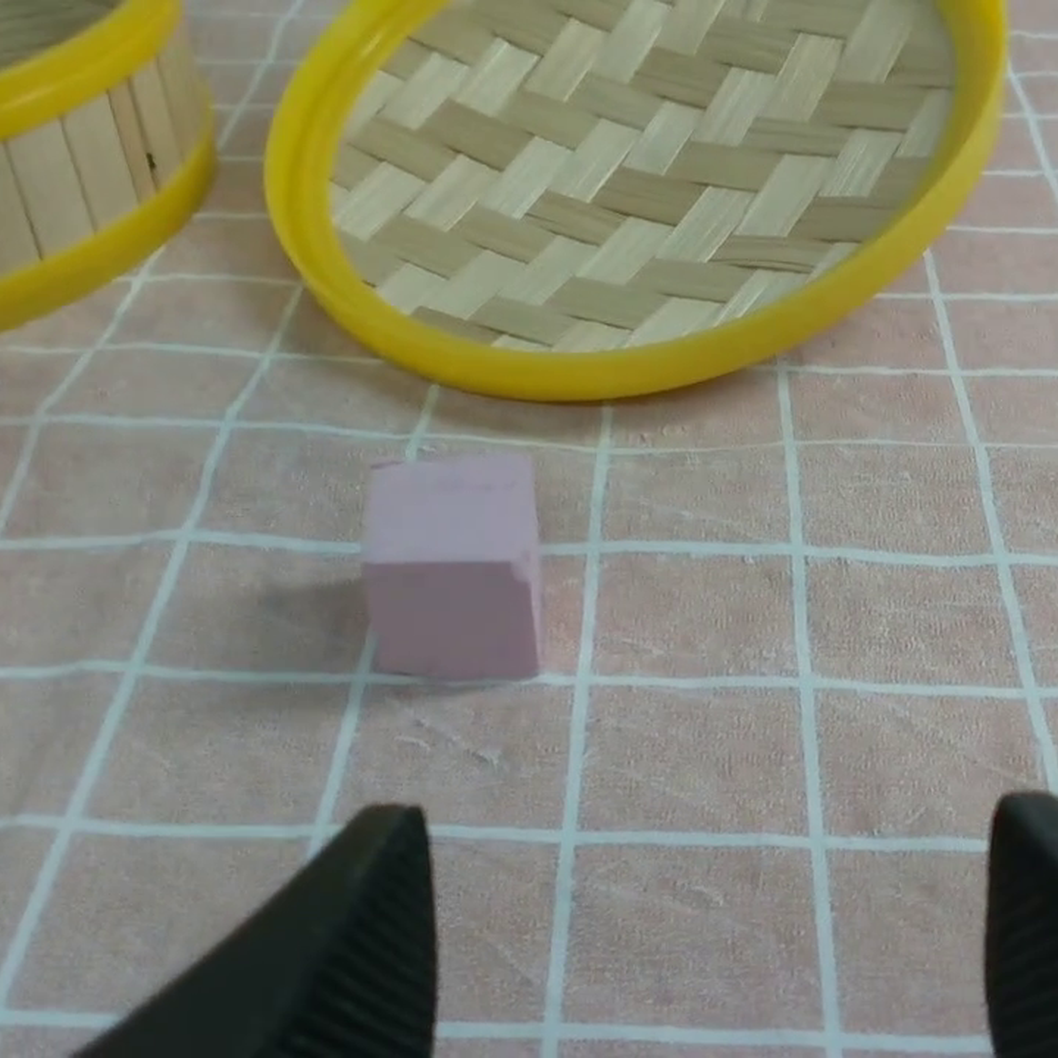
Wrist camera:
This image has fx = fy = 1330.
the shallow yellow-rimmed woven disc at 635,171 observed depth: 41.6 centimeters
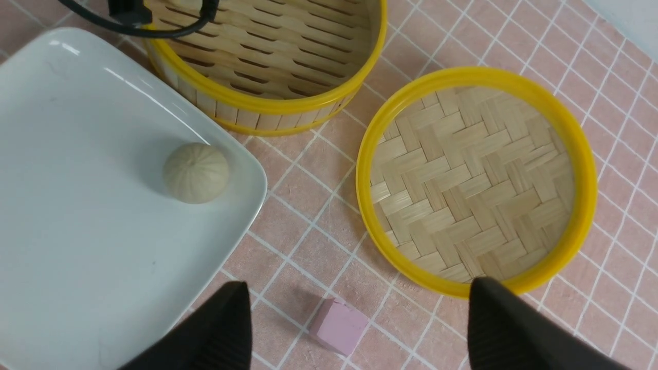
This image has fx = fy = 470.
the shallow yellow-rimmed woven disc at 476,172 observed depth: 47.1 centimeters
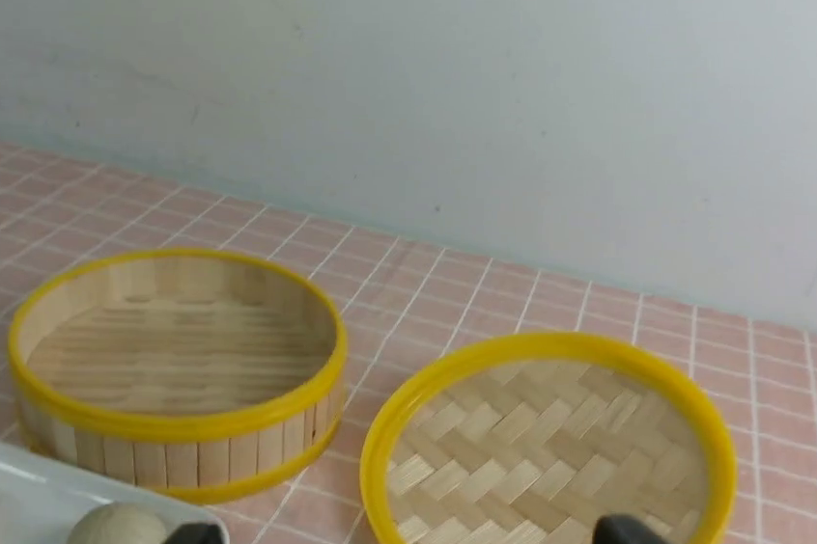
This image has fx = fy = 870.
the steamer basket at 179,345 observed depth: 64.9 centimeters
